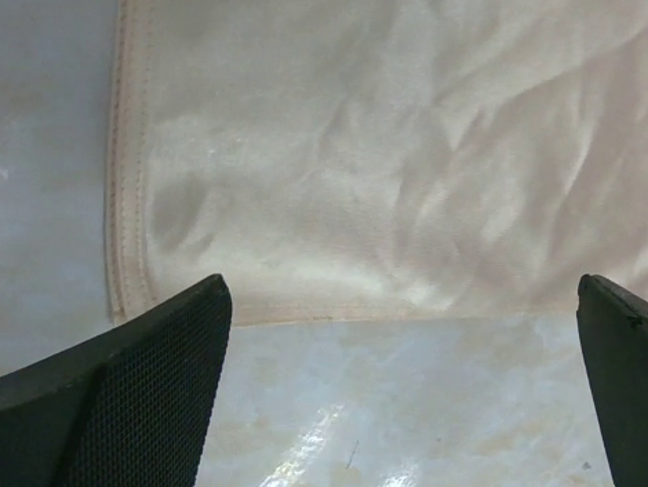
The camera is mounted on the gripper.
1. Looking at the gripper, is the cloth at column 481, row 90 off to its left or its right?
Right.
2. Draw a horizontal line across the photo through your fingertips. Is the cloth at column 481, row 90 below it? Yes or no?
No.
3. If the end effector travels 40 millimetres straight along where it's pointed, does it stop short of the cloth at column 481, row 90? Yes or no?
Yes.
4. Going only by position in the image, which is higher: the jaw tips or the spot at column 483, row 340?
The jaw tips.
